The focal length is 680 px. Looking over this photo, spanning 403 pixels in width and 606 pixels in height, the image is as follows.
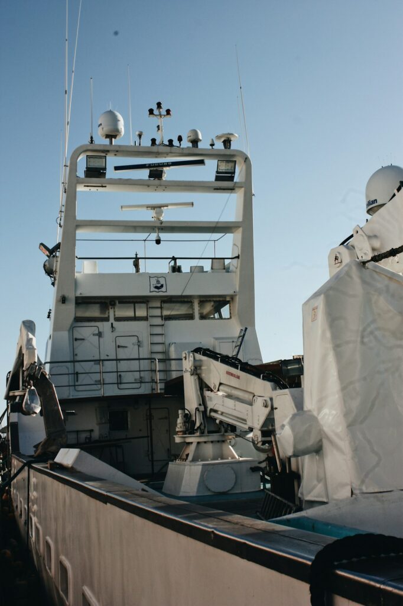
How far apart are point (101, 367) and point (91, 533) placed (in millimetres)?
11615

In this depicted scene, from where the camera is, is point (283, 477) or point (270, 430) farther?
point (270, 430)

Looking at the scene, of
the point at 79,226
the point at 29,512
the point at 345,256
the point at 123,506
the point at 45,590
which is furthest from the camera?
the point at 79,226

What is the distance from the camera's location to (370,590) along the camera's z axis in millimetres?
1709

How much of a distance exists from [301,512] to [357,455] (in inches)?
22.5

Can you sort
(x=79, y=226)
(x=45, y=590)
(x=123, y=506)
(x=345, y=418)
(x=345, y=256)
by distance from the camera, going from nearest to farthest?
1. (x=123, y=506)
2. (x=345, y=418)
3. (x=345, y=256)
4. (x=45, y=590)
5. (x=79, y=226)

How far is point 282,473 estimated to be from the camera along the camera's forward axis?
716 cm

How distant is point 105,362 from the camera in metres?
17.0

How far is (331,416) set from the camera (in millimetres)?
5023

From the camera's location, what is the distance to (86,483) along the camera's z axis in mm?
5203

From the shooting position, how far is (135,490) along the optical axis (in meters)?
4.62

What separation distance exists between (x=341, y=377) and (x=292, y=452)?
2.18ft

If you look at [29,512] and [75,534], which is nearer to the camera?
[75,534]

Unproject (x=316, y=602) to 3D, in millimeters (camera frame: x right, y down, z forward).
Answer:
(313, 816, 1862)

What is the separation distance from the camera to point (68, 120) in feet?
66.1

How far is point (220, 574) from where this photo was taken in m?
2.66

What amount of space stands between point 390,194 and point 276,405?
2.96m

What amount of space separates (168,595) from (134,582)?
60cm

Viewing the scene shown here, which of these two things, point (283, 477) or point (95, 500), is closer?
point (95, 500)

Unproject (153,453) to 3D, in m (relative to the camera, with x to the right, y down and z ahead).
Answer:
(-1.16, 3.67, 16.67)

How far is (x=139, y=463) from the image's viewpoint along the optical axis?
16.5 m

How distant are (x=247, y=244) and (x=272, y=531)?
51.2ft

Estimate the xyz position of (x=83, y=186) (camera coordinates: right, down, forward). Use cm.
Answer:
(-308, -304, 1778)
